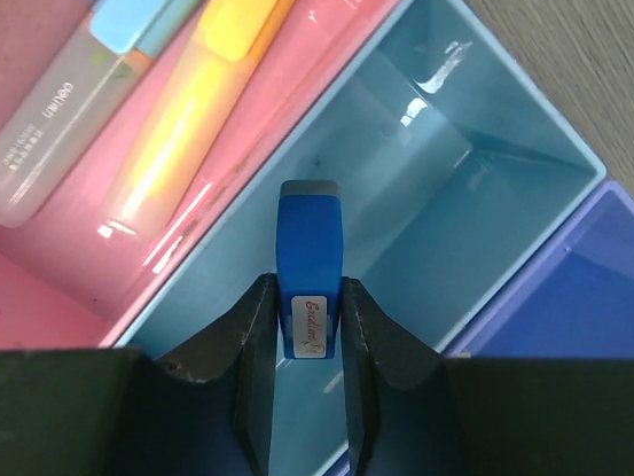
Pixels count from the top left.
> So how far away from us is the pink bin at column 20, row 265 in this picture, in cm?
17.0 cm
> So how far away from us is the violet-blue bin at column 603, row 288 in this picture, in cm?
18.5 cm
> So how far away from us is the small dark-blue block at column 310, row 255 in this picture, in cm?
12.5 cm
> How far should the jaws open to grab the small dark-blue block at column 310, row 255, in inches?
0.7 in
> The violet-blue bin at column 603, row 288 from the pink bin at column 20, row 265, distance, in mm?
234 mm
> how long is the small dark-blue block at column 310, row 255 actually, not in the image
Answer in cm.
5.4 cm
